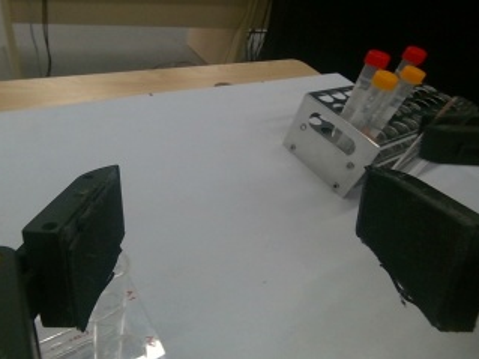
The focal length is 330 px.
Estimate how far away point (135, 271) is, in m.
0.244
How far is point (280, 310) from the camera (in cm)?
24.6
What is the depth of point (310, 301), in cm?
25.6
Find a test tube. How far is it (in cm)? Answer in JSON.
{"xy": [412, 74], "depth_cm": 32.4}
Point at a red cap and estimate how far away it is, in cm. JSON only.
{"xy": [376, 59], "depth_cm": 31.9}
